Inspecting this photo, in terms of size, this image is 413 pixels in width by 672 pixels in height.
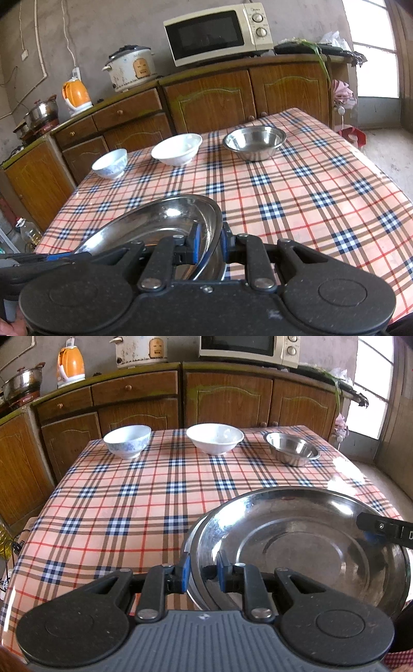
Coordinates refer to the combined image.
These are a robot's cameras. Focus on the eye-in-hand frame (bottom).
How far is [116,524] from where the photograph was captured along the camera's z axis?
1.010 ft

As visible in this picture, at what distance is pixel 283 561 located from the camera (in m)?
0.17

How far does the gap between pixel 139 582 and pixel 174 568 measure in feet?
0.09

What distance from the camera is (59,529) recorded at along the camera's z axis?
280mm

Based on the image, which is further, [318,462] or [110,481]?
[318,462]

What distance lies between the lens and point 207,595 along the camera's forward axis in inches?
5.08

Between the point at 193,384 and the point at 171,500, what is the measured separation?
1.889ft

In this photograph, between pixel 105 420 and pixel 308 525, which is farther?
pixel 105 420

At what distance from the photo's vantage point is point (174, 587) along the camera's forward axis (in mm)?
100

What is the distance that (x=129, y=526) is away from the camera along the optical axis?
1.012 ft

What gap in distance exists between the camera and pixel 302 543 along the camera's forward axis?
0.18 meters

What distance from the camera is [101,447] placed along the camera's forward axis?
538 mm

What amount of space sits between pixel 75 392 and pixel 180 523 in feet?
2.63

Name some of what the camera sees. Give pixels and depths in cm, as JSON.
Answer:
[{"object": "checked tablecloth", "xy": [134, 501], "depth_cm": 35.3}]

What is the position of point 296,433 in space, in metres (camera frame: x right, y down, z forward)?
(0.373, -0.329, 0.687)

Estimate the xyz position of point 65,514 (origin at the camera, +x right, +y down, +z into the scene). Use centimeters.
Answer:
(-28.0, 0.4, 31.0)

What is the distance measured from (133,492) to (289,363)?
882 millimetres

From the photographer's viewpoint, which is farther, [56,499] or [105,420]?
[105,420]
